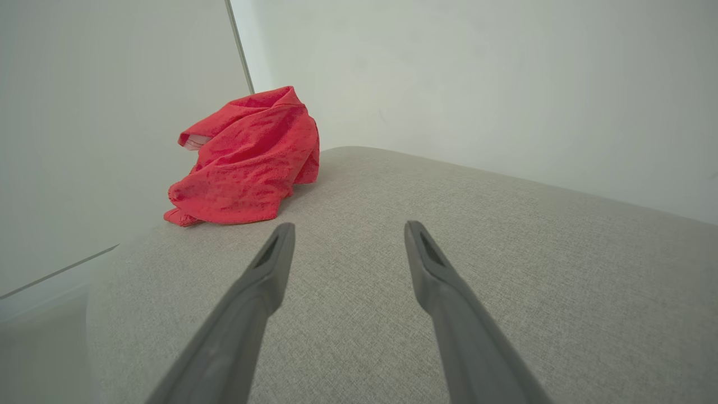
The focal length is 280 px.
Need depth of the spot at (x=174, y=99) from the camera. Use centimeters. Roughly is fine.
84 centimeters

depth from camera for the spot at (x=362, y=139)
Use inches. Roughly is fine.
32 inches

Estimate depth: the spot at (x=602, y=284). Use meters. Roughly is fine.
0.19 meters

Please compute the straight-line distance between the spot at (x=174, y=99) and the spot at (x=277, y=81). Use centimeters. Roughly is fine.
35 centimeters

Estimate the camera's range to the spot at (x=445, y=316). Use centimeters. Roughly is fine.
7 centimeters

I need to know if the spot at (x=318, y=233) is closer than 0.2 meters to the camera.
No

